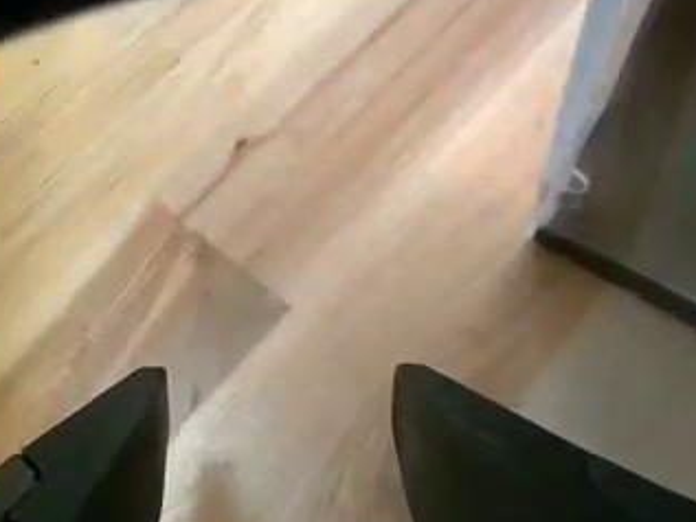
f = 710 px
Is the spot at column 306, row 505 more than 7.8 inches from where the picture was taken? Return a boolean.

False

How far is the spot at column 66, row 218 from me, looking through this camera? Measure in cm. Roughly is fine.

Somewhere near 15 centimeters.

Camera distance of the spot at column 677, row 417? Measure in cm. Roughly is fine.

14 centimeters or so.

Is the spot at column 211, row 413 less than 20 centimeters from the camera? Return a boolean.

True

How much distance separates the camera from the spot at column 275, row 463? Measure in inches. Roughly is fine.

Depth: 5 inches.

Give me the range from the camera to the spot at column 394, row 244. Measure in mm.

Depth: 153 millimeters.

